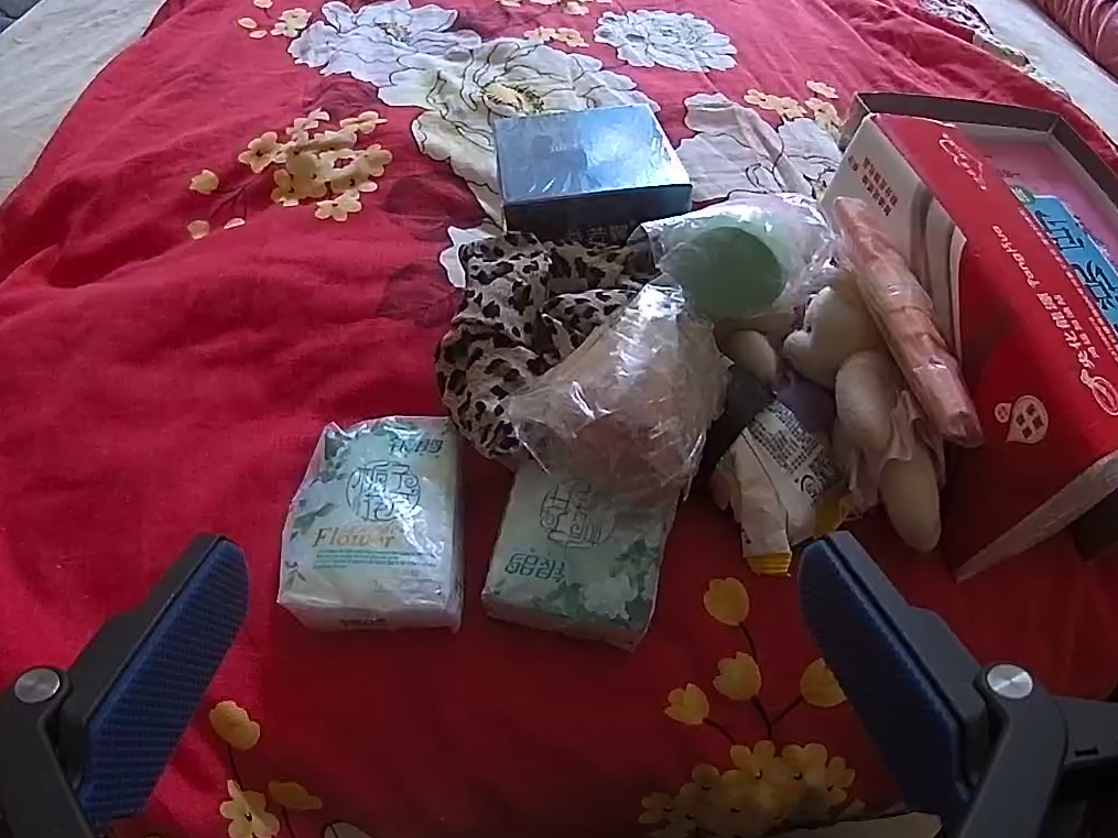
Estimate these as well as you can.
- Which way, left or right, should you tell someone standing in front of the camera and facing it to turn so the cream plush toy is straight ahead?
- left
- If the robot shifts sideways to the camera's left, does it go toward or away from the pink folded cloth seen at 911,325?
- away from
